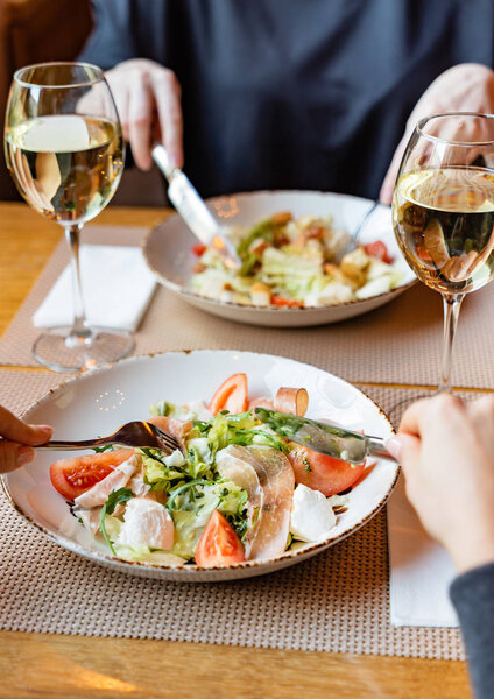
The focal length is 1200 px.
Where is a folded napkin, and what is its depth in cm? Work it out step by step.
Pixel: (417, 570)
Edges: (400, 479), (431, 626)
Span in the image = √((431 − 400)² + (626 − 479)²) = 150 px
Real span ≈ 9.6 cm
Distance = focal length × real span / span in the image = 1200 × 9.6 / 150 = 76.8 cm
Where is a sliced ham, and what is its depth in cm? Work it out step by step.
Pixel: (269, 499)
Edges: (259, 445), (275, 556)
Span in the image = √((275 − 259)² + (556 − 445)²) = 112 px
Real span ≈ 7.2 cm
Distance = focal length × real span / span in the image = 1200 × 7.2 / 112 = 77.1 cm
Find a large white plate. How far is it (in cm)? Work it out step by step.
Pixel: (249, 212)
Edges: (145, 256), (399, 249)
Span in the image = √((399 − 145)² + (256 − 249)²) = 254 px
Real span ≈ 26.0 cm
Distance = focal length × real span / span in the image = 1200 × 26.0 / 254 = 122.8 cm
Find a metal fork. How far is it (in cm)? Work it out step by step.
Pixel: (124, 438)
Edges: (35, 447), (174, 437)
Span in the image = √((174 − 35)² + (447 − 437)²) = 139 px
Real span ≈ 9.6 cm
Distance = focal length × real span / span in the image = 1200 × 9.6 / 139 = 82.9 cm
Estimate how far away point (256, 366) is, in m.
0.93
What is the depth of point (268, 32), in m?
1.58
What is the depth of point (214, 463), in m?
0.80
